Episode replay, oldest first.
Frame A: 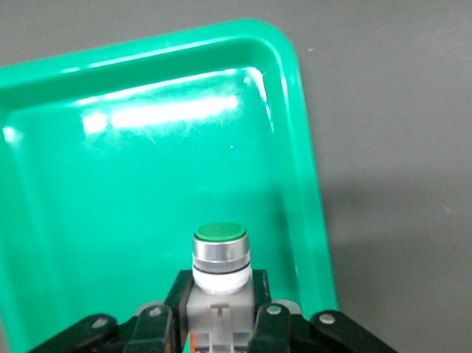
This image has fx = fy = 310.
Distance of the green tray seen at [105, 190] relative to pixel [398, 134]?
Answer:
248 mm.
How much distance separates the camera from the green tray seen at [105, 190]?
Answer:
262 mm.
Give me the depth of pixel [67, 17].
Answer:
251 mm.
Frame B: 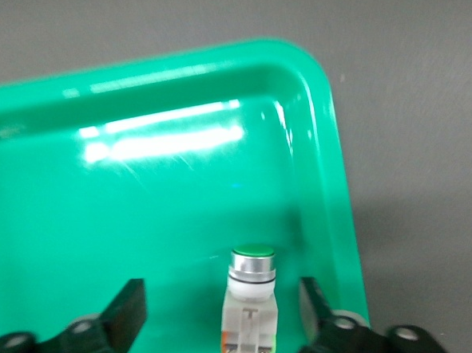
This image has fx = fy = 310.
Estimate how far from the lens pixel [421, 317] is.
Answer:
199 mm.
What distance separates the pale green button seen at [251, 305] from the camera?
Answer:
170 mm.
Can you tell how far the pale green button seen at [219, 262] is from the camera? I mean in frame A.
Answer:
140 mm.
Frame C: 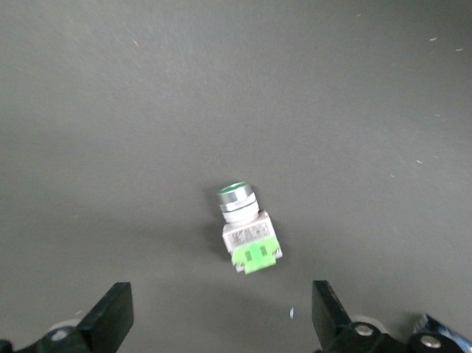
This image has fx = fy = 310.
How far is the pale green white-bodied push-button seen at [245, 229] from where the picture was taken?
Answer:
224 mm.
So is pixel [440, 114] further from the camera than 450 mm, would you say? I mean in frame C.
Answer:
Nope.
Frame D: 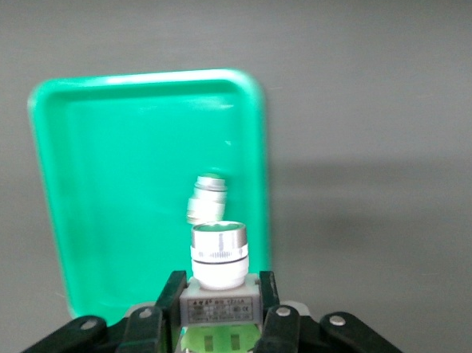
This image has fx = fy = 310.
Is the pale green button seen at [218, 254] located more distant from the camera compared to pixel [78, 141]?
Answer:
Nope.
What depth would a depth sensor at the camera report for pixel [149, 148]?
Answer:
384 mm.
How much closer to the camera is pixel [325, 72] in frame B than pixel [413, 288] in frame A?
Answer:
62 mm.
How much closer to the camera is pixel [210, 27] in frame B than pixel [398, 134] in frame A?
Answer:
48 mm.
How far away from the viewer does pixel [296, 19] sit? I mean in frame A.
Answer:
245 mm.
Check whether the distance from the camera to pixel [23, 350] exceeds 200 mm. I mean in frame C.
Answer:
Nope.
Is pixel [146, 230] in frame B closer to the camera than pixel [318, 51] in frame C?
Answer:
Yep.
